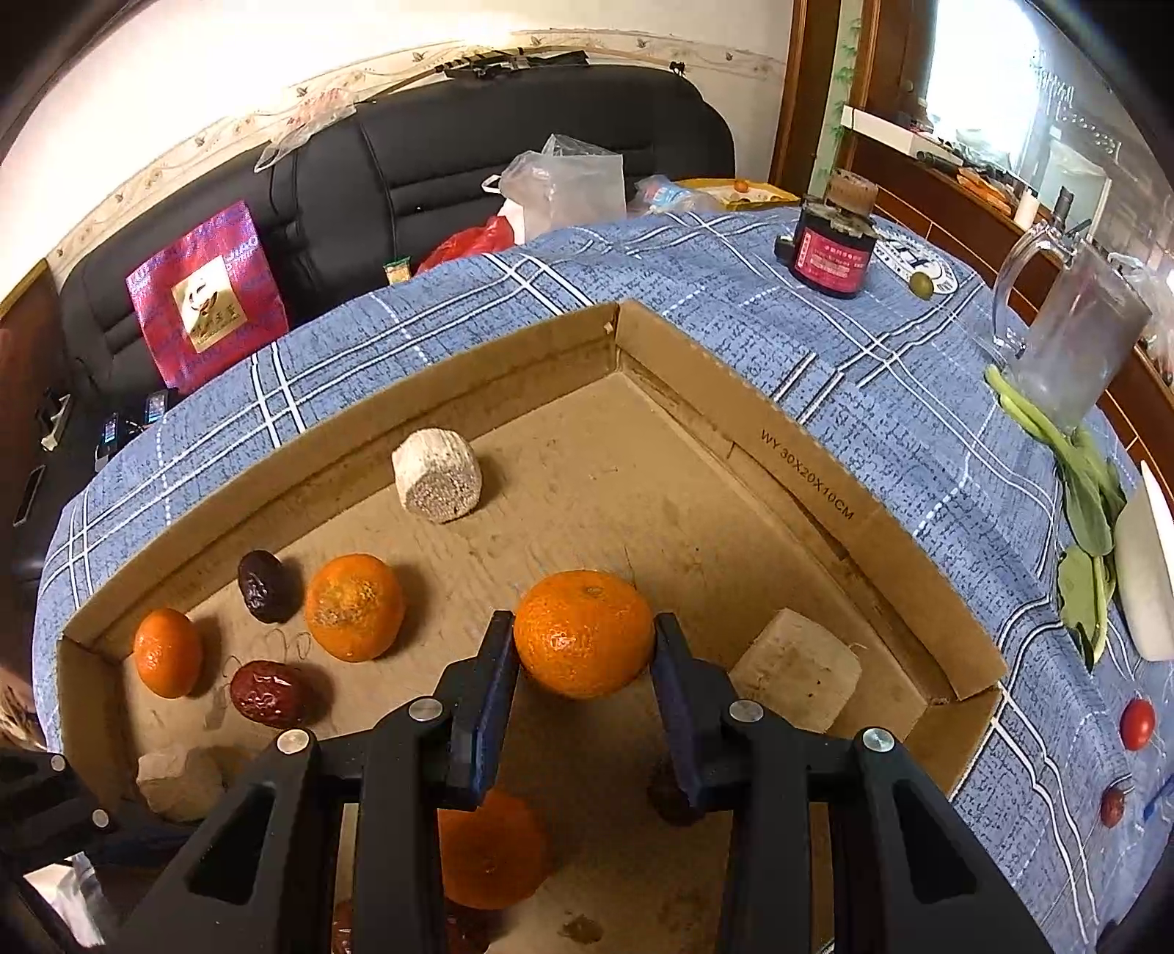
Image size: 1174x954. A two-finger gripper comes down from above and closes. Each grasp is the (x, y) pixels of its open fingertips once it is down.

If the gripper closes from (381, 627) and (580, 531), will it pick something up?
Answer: No

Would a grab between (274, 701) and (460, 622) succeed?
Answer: No

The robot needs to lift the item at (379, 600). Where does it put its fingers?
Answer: [[322, 688], [419, 556]]

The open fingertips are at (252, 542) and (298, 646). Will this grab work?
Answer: No

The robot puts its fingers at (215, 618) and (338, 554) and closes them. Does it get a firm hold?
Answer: Yes

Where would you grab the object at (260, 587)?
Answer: [[233, 611], [314, 569]]

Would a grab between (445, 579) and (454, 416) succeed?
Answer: No

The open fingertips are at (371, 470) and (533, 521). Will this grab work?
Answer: No

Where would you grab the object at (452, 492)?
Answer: [[383, 547], [492, 439]]

